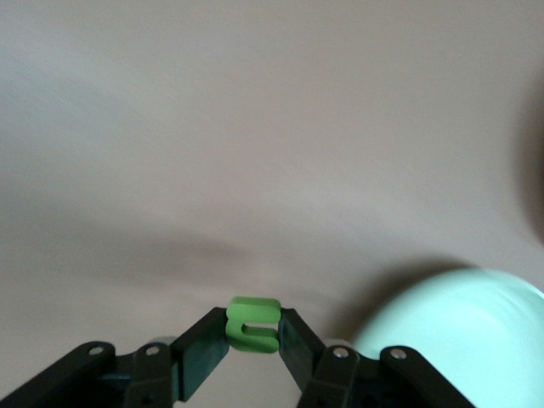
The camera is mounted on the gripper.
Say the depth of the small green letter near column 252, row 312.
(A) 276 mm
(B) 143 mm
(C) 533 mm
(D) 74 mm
B
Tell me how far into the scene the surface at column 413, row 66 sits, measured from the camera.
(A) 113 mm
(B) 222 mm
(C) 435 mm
B
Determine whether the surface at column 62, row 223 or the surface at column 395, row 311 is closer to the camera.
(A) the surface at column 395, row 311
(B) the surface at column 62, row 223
B
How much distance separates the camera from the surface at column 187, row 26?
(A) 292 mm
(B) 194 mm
B
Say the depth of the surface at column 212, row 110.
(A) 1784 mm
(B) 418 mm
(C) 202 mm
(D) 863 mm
C
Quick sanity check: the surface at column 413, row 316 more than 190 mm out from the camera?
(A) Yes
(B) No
A
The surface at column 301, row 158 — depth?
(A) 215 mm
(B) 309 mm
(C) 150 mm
A
